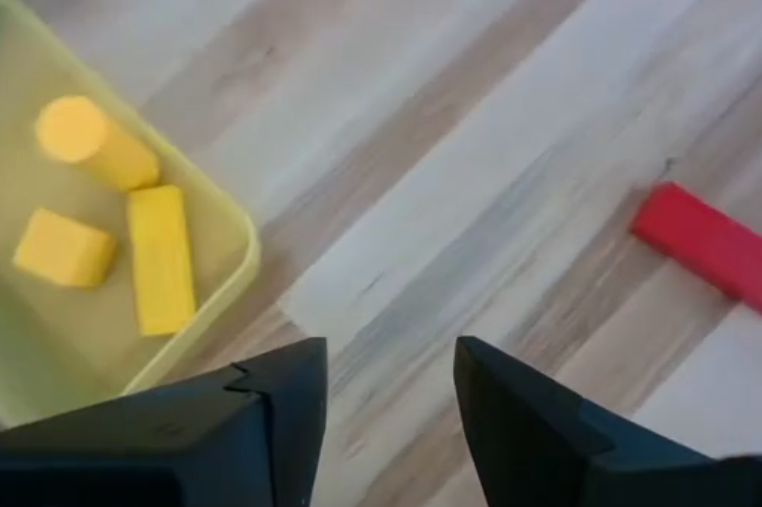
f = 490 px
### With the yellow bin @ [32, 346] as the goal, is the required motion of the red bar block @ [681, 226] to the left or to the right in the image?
left

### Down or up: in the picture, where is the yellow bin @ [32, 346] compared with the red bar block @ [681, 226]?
down

